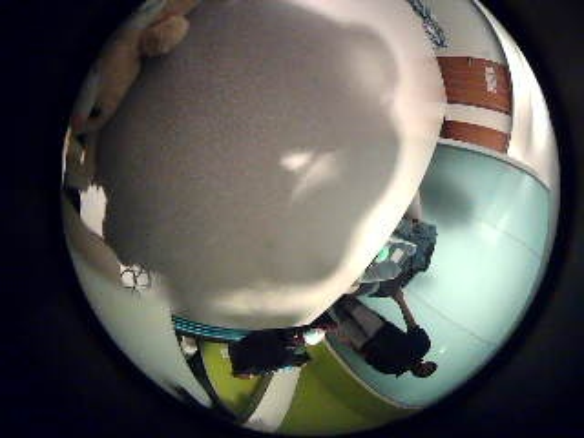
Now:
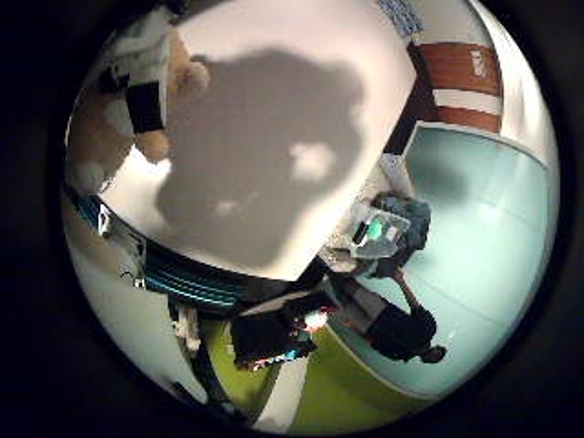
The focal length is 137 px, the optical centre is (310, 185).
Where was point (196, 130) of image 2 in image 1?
[189, 214]
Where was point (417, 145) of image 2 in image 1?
hidden
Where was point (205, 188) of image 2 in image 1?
[217, 281]
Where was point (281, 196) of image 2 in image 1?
[312, 272]
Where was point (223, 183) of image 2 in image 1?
[241, 275]
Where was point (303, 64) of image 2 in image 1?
[361, 96]
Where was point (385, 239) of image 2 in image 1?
[391, 262]
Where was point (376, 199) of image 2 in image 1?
hidden
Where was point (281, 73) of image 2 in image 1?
[333, 110]
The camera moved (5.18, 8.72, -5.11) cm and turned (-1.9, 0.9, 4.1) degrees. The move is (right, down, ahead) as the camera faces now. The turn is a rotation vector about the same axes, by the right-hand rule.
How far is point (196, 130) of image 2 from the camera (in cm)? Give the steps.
In image 1: (189, 214)
Lens distortion: too large to triangulate
Depth by eye ≈ 12.3 cm
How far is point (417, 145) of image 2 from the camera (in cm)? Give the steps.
In image 1: hidden, so can't triangulate
Depth by eye ≈ 192.1 cm
